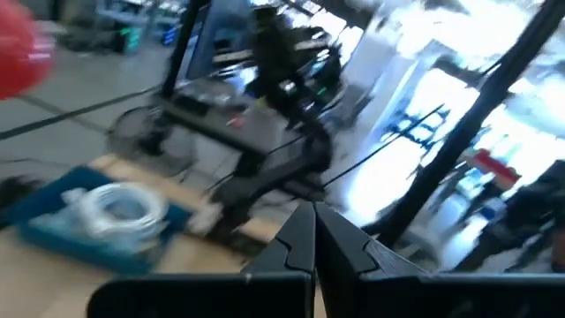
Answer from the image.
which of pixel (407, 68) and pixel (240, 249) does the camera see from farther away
Of pixel (407, 68) and pixel (240, 249), the one farther from the camera is pixel (407, 68).
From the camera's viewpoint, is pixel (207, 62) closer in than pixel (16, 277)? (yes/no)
No.
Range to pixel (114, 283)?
In this image, the depth of pixel (114, 283) is roughly 3.5 cm.
